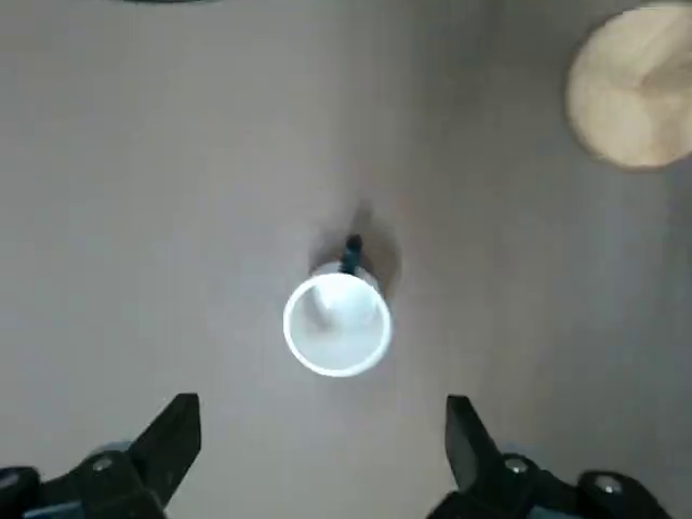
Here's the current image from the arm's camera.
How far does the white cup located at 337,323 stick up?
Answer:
Approx. 0.078 m
